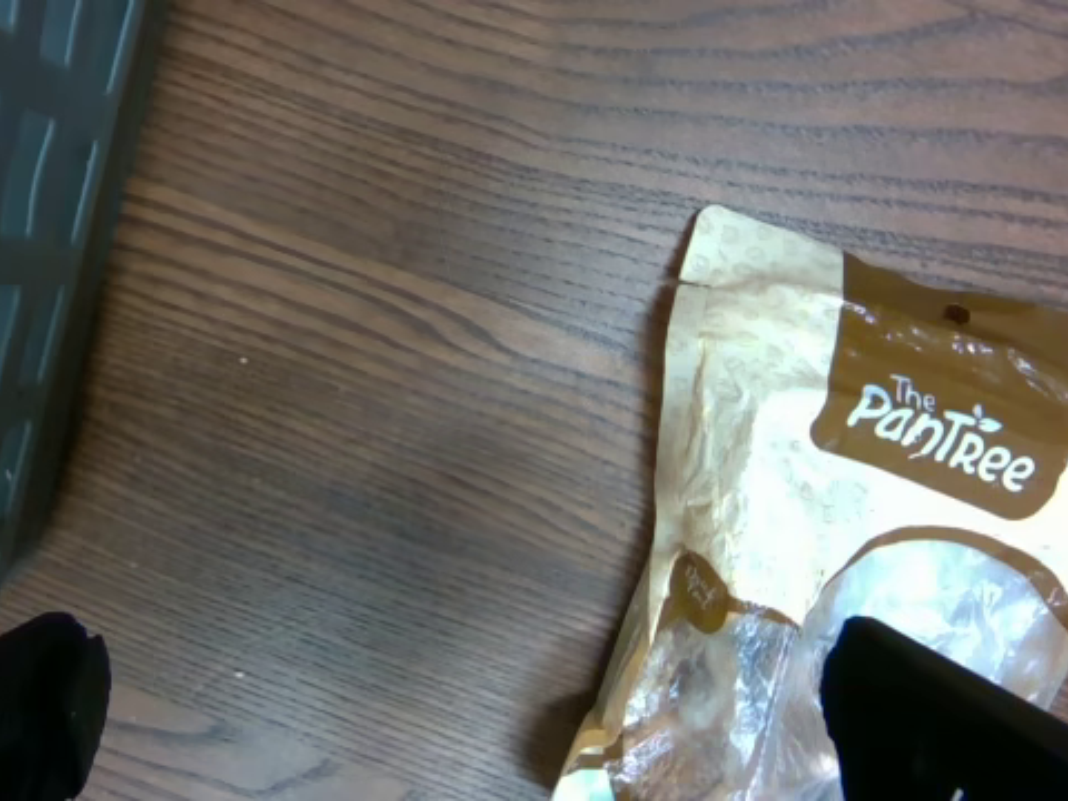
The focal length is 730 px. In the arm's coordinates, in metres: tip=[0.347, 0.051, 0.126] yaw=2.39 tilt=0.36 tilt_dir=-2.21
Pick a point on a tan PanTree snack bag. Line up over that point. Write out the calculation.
Tan PanTree snack bag: pixel (906, 459)
Where the gripper would land: (454, 466)
Gap right in the picture ≈ 0.123 m
Gap up in the picture ≈ 0.009 m
Picture right, in the arm's axes = (cos(yaw), sin(yaw)) = (cos(2.39), sin(2.39)) = (-0.731, 0.683)
Picture up, in the arm's axes = (-sin(yaw), cos(yaw)) = (-0.683, -0.731)
Move = gap right * picture right + gap up * picture up = 0.123 * (-0.731, 0.683) + 0.009 * (-0.683, -0.731) = (-0.096, 0.077) m
Target = tip + move = (0.347, 0.051) + (-0.096, 0.077) = (0.251, 0.128) m
Length of the move = sqrt((-0.096)^2 + 0.077^2) = 0.123 m
Lined up before the move (within 0.02 m)? 0.123 >= 0.02, so no
